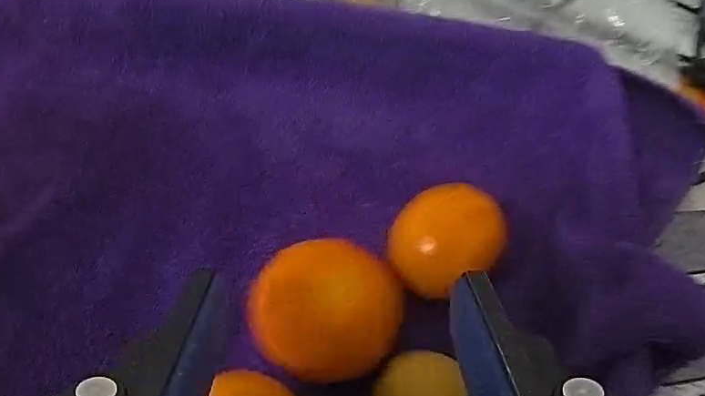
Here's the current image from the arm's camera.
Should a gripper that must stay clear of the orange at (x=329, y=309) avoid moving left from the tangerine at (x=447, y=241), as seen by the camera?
yes
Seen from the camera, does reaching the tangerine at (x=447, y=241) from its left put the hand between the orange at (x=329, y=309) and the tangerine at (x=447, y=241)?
yes
